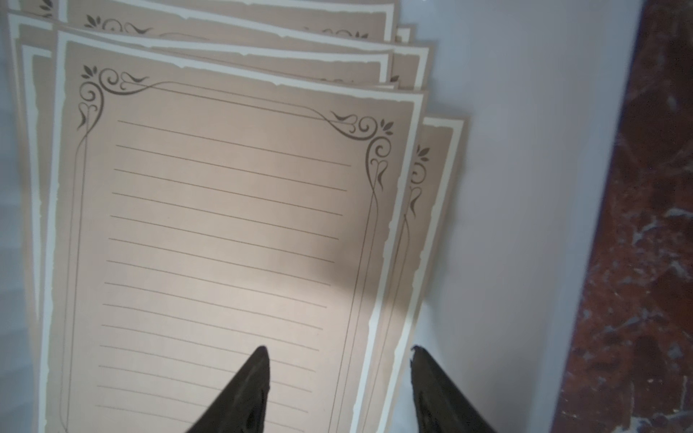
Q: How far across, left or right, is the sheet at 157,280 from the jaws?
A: 103 mm left.
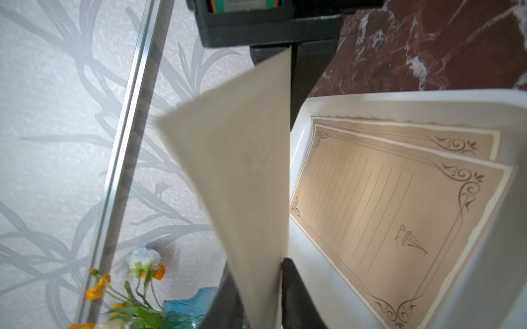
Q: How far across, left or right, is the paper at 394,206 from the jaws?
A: 156 mm right.
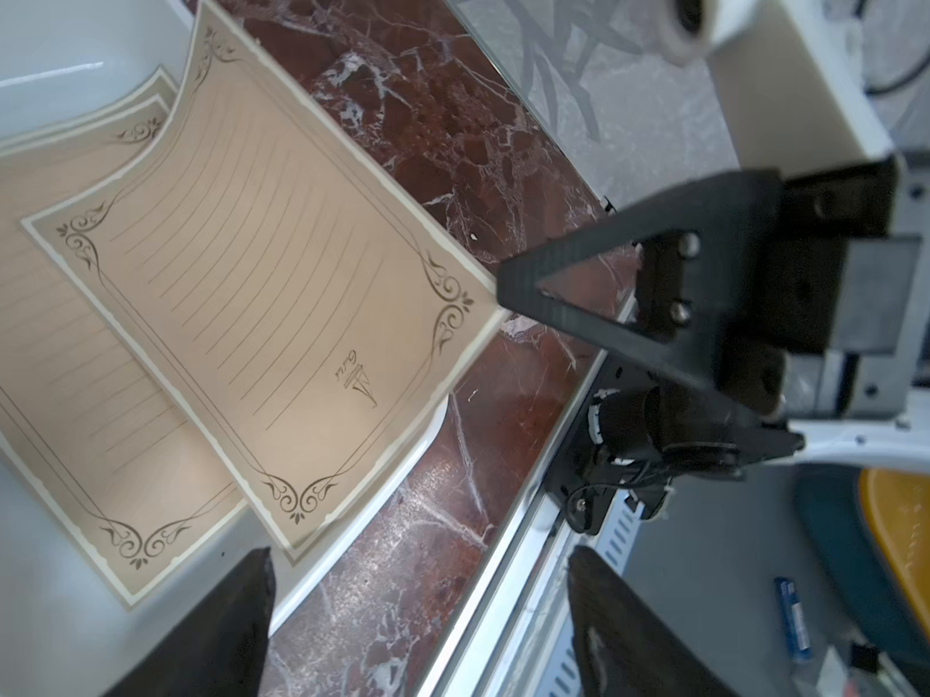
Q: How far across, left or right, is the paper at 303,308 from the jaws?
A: 66 mm left.
